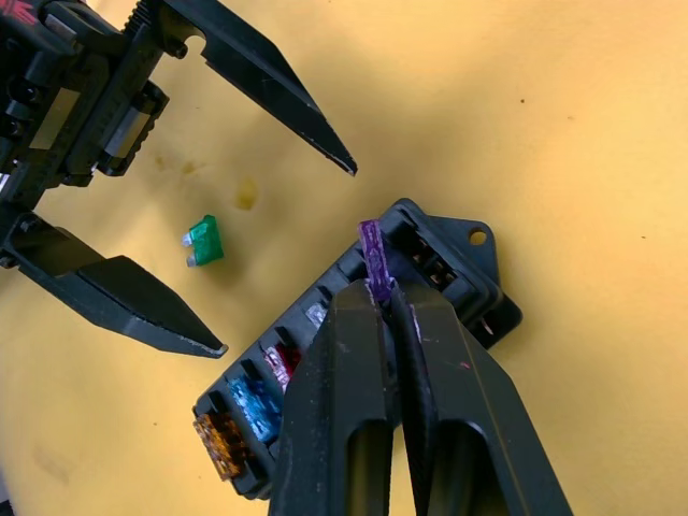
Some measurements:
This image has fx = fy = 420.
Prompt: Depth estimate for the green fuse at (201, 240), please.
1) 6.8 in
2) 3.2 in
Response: 1) 6.8 in

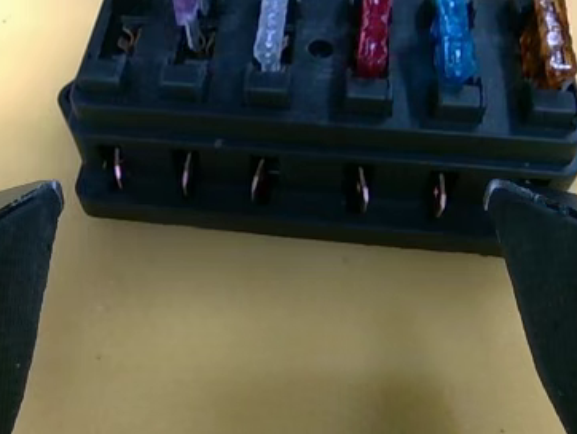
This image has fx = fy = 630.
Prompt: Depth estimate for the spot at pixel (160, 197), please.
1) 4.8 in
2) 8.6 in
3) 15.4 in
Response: 1) 4.8 in

